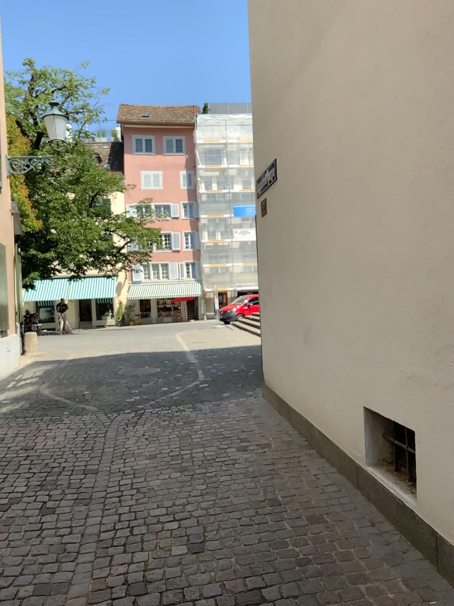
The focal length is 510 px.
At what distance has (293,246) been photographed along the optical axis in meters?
4.60

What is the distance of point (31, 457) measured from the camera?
4273 millimetres

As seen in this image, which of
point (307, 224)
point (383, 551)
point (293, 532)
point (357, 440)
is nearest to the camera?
point (383, 551)

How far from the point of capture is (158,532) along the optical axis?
2.90 m

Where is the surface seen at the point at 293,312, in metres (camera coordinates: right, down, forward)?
(0.61, 0.10, 4.72)

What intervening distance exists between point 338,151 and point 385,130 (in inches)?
27.1

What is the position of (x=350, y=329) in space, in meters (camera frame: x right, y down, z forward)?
(0.81, 0.18, 3.36)

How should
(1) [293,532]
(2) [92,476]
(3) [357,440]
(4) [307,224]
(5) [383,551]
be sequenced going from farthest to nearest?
(4) [307,224]
(2) [92,476]
(3) [357,440]
(1) [293,532]
(5) [383,551]

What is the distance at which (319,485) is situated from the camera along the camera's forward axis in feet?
11.1

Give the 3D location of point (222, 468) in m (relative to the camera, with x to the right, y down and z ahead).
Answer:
(-0.04, 1.25, 3.80)

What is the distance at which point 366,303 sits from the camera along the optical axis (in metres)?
3.08

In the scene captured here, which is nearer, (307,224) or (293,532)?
(293,532)

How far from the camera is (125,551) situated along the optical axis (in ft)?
8.95

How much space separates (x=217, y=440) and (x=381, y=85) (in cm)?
309

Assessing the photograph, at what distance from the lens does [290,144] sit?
14.8 ft

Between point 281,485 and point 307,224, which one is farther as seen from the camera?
point 307,224

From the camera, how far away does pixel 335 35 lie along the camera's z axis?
3.34 metres

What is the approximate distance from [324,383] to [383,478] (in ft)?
3.58

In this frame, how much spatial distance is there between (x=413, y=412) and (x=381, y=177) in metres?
1.26

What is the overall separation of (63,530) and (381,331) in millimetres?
2190

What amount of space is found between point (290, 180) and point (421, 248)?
7.64 ft

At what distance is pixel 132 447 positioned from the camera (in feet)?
14.5

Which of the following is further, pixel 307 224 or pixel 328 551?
pixel 307 224
